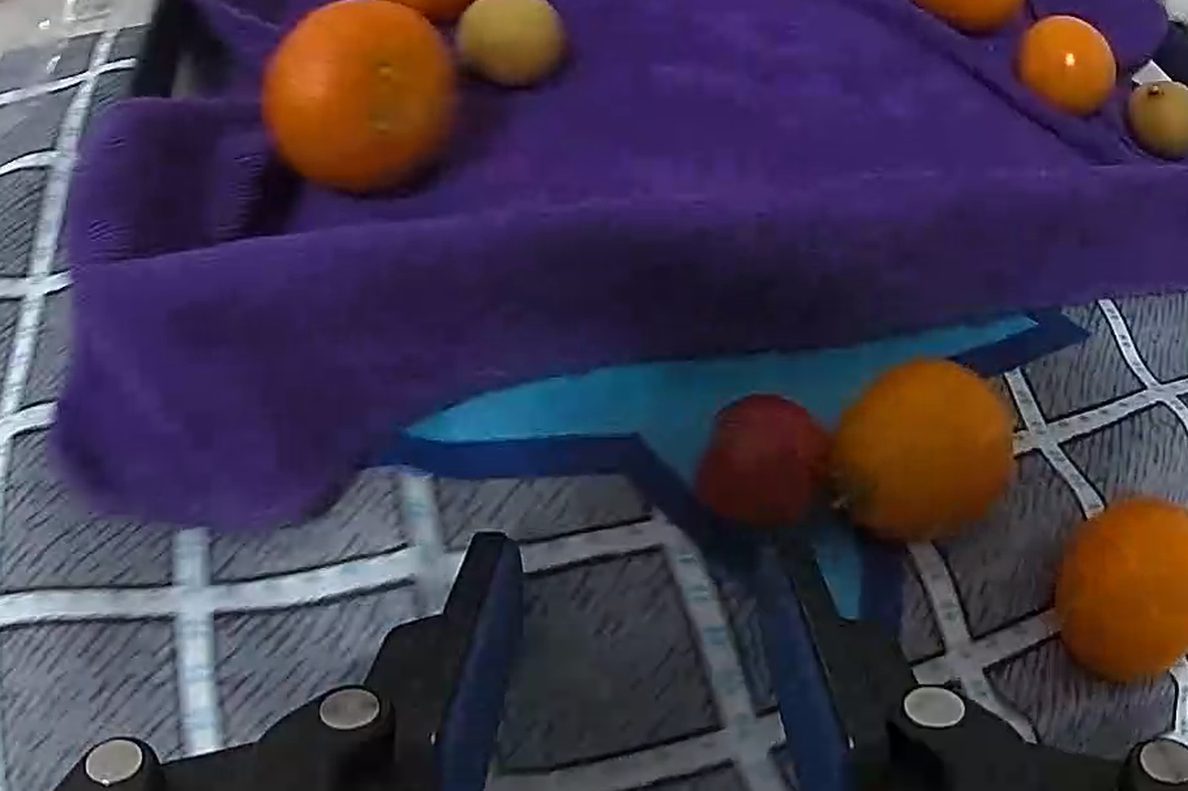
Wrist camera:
Question: How wide do my fingers need to spread to hold the small red fruit at (764, 463), in millimetres? Reply in plain English.
Answer: 20 mm wide.

Question: Not the pixel distance, the real one: how far is the small yellow fruit at (510, 34) from the small red fruit at (764, 463), in millimetres? Reply in plain English.
Answer: Estimated: 120 mm.

